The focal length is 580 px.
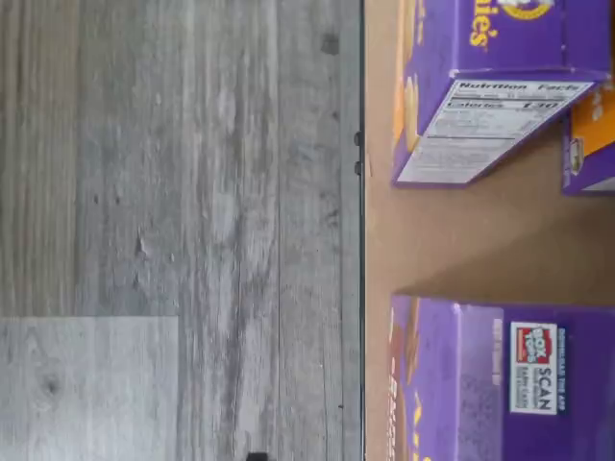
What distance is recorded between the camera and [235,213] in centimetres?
44.1

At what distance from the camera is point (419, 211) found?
0.368m

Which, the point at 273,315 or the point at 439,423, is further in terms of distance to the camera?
the point at 273,315

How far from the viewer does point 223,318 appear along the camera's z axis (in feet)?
1.427

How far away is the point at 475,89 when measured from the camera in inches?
7.19

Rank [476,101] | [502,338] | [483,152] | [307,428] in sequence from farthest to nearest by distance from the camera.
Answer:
[307,428] → [483,152] → [476,101] → [502,338]

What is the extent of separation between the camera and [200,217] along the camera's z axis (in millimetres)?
441

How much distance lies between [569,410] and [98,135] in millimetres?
395

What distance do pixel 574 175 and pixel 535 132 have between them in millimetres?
130

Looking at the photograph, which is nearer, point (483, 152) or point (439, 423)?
point (439, 423)

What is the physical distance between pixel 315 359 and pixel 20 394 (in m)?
0.223

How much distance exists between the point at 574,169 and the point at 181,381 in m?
0.305

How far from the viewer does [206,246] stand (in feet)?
1.442

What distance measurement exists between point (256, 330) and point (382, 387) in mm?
118

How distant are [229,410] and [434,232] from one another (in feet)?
0.660

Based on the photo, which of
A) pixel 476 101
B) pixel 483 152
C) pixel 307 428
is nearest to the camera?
pixel 476 101

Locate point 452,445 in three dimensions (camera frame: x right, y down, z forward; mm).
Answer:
(39, 58, 165)

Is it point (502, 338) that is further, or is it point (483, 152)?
point (483, 152)

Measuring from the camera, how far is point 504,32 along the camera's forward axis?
171 millimetres

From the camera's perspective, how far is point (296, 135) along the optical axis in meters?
0.444

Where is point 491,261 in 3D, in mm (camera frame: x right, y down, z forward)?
(110, 13, 364)

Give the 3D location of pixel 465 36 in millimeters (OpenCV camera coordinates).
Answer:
(44, -60, 172)

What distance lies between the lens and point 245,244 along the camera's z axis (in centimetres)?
43.9
